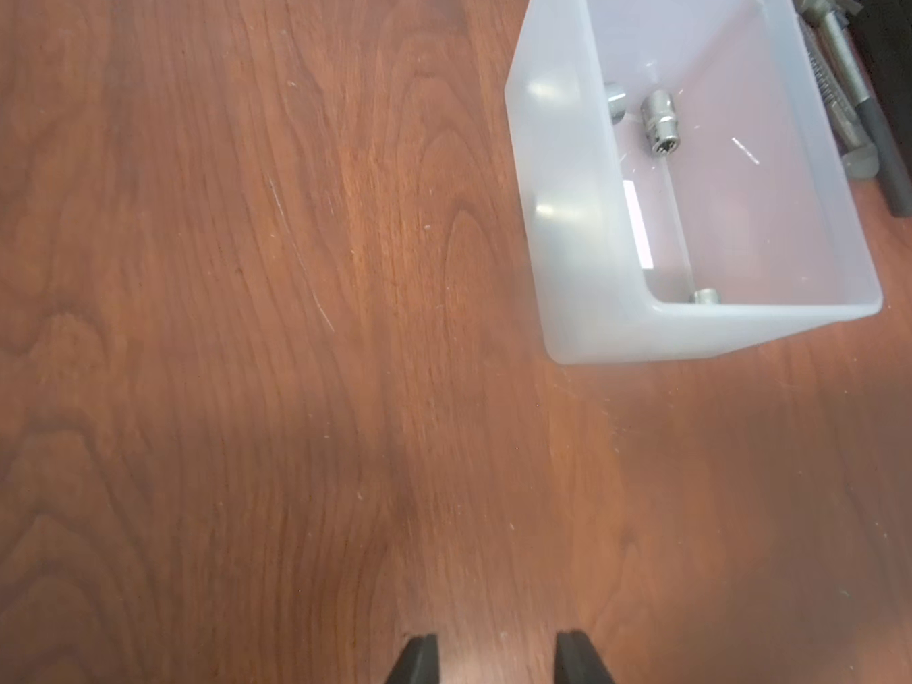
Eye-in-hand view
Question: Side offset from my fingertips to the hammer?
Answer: Around 23.1 centimeters to the right.

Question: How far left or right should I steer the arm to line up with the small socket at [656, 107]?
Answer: Probably 8.0 centimeters to the right.

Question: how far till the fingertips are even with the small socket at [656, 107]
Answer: Roughly 20.6 centimeters.

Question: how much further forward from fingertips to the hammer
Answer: Looks like 34.2 centimeters.

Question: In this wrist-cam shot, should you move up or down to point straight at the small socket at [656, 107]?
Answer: Shift up.

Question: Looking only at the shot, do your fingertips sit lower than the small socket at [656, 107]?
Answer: Yes.

